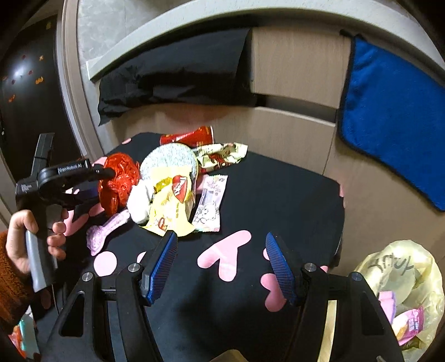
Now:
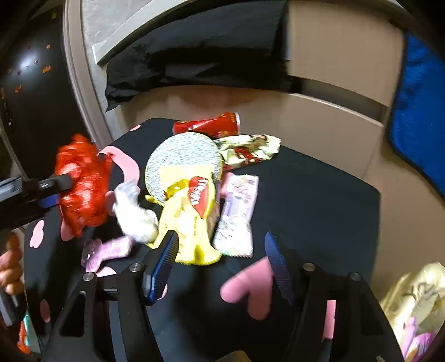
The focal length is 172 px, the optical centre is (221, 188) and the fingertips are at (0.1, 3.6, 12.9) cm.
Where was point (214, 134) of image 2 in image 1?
[193, 144]
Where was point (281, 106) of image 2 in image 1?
[248, 118]
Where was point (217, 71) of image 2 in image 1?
[195, 92]
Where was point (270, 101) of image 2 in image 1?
[238, 115]
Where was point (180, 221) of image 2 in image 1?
[166, 208]
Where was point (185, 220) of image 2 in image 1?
[169, 207]
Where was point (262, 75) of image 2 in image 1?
[231, 94]
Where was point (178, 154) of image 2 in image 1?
[164, 160]
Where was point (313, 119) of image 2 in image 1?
[274, 127]
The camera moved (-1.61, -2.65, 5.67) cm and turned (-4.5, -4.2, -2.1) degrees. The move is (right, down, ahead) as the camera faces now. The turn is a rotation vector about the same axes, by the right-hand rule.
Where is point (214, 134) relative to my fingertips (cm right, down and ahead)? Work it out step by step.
Match in image 1: (193, 144)
Lens distortion: small
Without the rotation = (193, 144) rotated by (4.5, 4.2, 2.1) degrees = (207, 129)
Disparity in x = 207 − 214 = -7 px, too small to triangulate
Depth by eye ≈ 24.1 cm
Right of the camera ≈ -1.0 cm
Down from the camera ≈ -7.9 cm
From the fingertips = (right, down, depth) − fingertips = (-1.0, -7.9, 24.1) − (0.1, 3.6, 12.9) = (-1.1, -11.5, 11.2) cm
Between the fingers? no
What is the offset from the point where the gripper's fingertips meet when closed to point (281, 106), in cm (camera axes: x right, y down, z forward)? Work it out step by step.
Match in image 1: (248, 118)
Lens distortion: too large to triangulate
Depth by eye ≈ 23.7 cm
Right of the camera ≈ 9.5 cm
Down from the camera ≈ -12.9 cm
From the fingertips = (right, down, depth) − fingertips = (9.5, -12.9, 23.7) − (0.1, 3.6, 12.9) = (9.4, -16.5, 10.8) cm
Between the fingers? no
